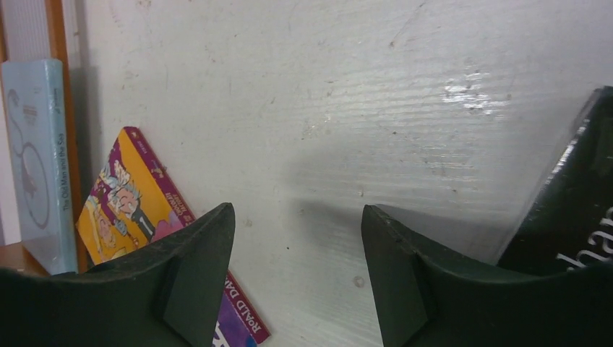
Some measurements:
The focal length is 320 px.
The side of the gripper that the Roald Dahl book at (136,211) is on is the left.
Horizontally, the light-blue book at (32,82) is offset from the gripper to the left.
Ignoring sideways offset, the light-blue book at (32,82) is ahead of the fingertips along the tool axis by 16.7 cm.
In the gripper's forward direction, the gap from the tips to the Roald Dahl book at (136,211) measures 5.6 cm.
